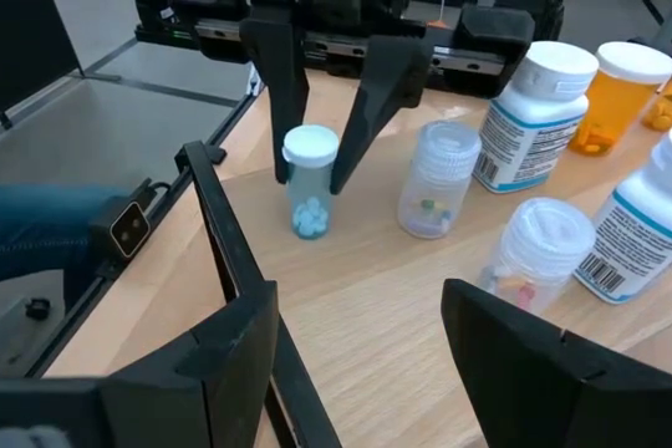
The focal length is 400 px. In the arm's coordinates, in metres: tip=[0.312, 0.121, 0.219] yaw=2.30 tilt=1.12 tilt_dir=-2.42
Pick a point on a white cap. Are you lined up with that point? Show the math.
White cap: pixel (637, 64)
Spot straight below the gripper: (345, 403)
Error right in the picture: about 0.187 m
Error up in the picture: about 0.181 m
Picture right, in the arm's axes = (cos(yaw), sin(yaw)) = (cos(2.30), sin(2.30)) = (-0.666, 0.746)
Picture up, in the arm's axes = (-sin(yaw), cos(yaw)) = (-0.746, -0.666)
Move = error right * picture right + error up * picture up = 0.187 * (-0.666, 0.746) + 0.181 * (-0.746, -0.666) = (-0.260, 0.019) m
Target = tip + move = (0.312, 0.121) + (-0.260, 0.019) = (0.052, 0.140) m
Length of the move = sqrt((-0.260)^2 + 0.019^2) = 0.261 m
Lined up (within 0.02 m)? 0.261 >= 0.02, so no
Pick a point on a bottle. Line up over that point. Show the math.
Bottle: pixel (538, 110)
Spot straight below the gripper: (345, 403)
Error right in the picture: about 0.108 m
Error up in the picture: about 0.131 m
Picture right, in the arm's axes = (cos(yaw), sin(yaw)) = (cos(2.30), sin(2.30)) = (-0.666, 0.746)
Picture up, in the arm's axes = (-sin(yaw), cos(yaw)) = (-0.746, -0.666)
Move = error right * picture right + error up * picture up = 0.108 * (-0.666, 0.746) + 0.131 * (-0.746, -0.666) = (-0.170, -0.007) m
Target = tip + move = (0.312, 0.121) + (-0.170, -0.007) = (0.142, 0.114) m
Length of the move = sqrt((-0.170)^2 + (-0.007)^2) = 0.170 m
Lined up before moving (within 0.02 m)? 0.170 >= 0.02, so no
